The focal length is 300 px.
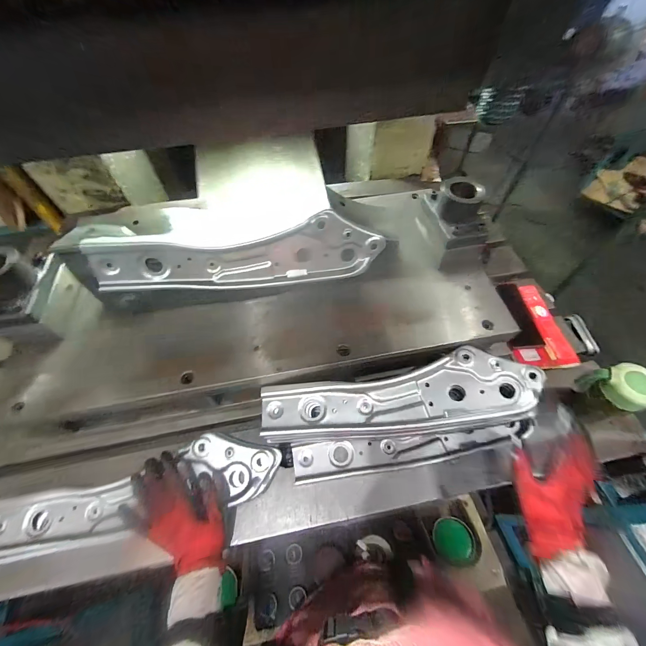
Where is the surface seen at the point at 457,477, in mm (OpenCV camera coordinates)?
(222, 256, 498)

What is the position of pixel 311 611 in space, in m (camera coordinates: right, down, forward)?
(-0.017, 0.415, 0.433)

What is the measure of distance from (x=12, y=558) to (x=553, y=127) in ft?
8.60

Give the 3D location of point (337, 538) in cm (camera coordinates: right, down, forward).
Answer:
(2.7, 39.8, 55.6)

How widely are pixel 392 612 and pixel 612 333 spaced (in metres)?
1.51

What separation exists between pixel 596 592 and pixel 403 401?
0.913 ft

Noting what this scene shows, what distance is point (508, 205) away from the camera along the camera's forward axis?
2093 millimetres

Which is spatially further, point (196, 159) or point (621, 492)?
point (196, 159)

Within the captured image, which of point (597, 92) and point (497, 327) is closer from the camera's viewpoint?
point (497, 327)

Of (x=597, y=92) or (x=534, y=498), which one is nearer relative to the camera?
(x=534, y=498)

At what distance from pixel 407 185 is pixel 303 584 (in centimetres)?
92.0

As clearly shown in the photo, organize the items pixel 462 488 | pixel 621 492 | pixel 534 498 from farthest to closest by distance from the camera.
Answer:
pixel 621 492
pixel 462 488
pixel 534 498

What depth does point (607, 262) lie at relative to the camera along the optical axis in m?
1.17

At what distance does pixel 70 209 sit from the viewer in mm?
780

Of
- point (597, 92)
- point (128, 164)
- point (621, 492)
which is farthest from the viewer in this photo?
point (597, 92)

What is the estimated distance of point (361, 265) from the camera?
520mm

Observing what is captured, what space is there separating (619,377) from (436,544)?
407 mm

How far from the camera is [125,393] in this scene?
50.0 centimetres

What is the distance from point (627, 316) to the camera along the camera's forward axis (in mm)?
1194

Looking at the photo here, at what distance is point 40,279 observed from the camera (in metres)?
0.49

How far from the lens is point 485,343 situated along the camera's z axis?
525 mm

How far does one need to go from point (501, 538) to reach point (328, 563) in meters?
0.33

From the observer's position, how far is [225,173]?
114.6cm
